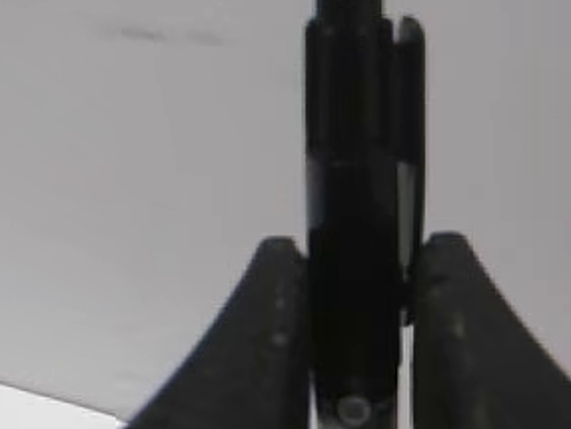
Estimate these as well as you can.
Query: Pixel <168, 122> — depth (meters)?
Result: That's 0.33 m.
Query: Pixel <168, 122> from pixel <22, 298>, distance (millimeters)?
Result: My estimate is 115 mm.
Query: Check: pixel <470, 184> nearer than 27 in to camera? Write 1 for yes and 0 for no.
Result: 1
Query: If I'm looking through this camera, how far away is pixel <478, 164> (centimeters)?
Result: Roughly 29 cm from the viewpoint.
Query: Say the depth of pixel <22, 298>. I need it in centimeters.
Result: Maybe 40 cm.
